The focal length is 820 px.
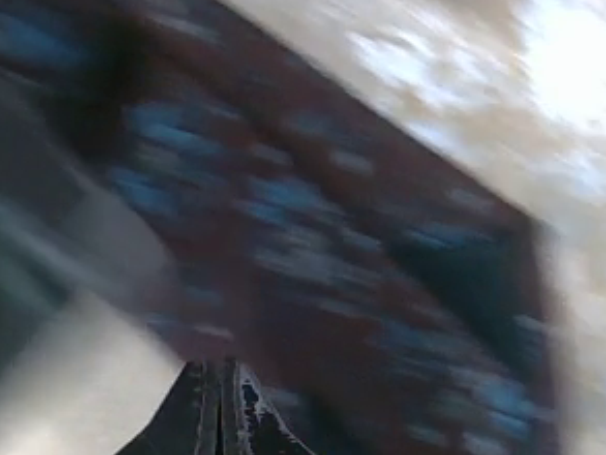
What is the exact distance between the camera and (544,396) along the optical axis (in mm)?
166

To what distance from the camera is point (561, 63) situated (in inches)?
6.60

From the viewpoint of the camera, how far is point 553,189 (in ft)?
0.55

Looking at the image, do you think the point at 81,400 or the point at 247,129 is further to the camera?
the point at 81,400

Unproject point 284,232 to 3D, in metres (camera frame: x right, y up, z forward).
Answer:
(-0.004, -0.001, 0.172)

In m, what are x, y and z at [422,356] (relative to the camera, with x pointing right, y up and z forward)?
(0.024, -0.026, 0.165)

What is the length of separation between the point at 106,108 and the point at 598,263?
10.7 centimetres

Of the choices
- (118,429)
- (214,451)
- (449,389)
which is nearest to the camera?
(214,451)

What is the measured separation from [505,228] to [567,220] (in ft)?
0.04

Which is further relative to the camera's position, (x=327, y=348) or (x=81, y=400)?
(x=81, y=400)

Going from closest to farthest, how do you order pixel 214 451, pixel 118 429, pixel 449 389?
pixel 214 451 → pixel 449 389 → pixel 118 429

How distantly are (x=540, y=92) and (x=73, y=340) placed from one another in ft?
0.42

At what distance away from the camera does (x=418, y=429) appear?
6.47 inches

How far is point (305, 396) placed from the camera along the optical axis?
0.17 metres

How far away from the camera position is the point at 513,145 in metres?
0.17

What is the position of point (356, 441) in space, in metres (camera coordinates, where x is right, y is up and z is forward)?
(0.011, -0.045, 0.170)

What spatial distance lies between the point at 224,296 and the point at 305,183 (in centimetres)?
3.0

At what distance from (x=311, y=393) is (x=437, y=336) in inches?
1.16

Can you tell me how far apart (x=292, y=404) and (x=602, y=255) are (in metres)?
0.07

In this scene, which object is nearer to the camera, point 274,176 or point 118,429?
point 274,176

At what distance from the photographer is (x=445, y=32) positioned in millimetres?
174

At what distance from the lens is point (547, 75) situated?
0.17 meters

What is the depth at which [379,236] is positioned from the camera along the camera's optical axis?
0.17 m
